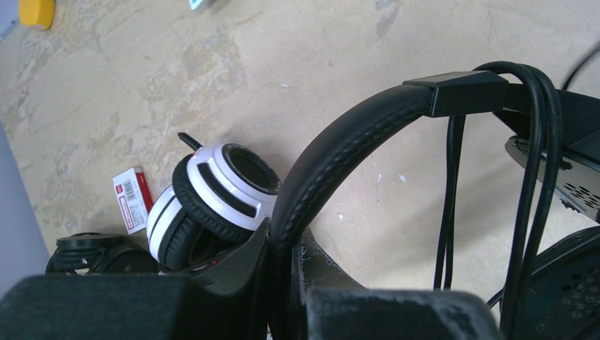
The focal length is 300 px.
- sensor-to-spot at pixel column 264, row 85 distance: 0.336 m.
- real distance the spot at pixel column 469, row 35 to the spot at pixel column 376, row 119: 0.249 m.
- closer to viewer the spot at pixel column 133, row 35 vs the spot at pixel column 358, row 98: The spot at pixel column 358, row 98.
